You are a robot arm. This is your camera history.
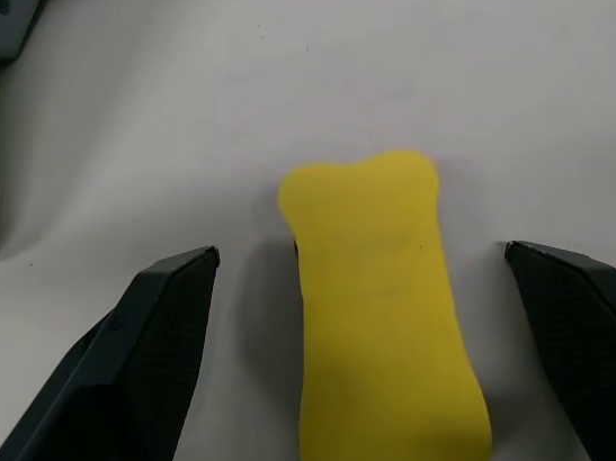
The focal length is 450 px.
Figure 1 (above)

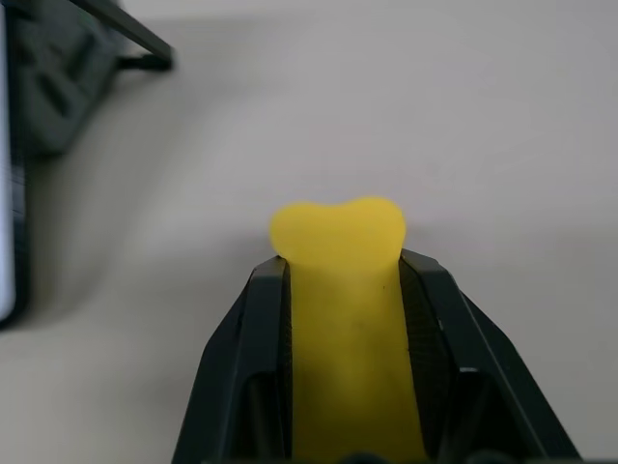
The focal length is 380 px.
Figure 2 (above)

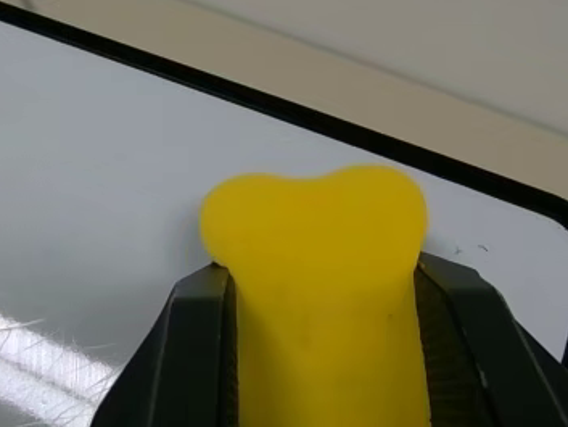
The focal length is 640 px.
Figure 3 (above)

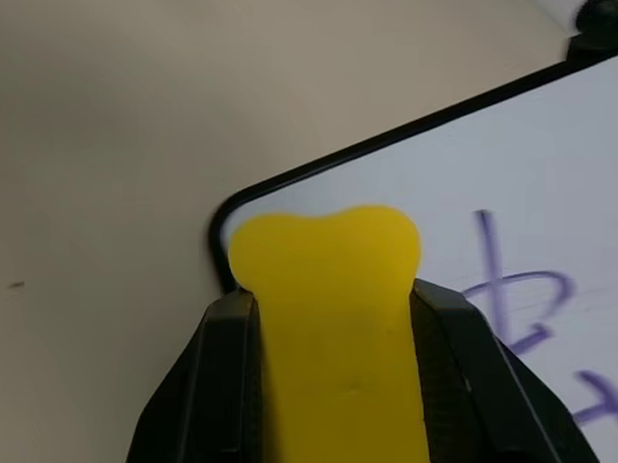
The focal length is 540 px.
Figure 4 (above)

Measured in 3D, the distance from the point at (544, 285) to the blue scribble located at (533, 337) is 13 millimetres.
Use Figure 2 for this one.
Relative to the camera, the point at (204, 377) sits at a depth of 61 millimetres.
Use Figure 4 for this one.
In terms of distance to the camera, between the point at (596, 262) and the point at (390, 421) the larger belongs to the point at (596, 262).
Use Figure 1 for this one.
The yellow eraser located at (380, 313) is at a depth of 86 millimetres.
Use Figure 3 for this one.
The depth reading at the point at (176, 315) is 81 millimetres.
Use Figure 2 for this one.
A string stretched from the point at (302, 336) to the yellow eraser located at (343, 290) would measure 14 millimetres.
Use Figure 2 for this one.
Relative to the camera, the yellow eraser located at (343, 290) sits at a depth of 90 millimetres.
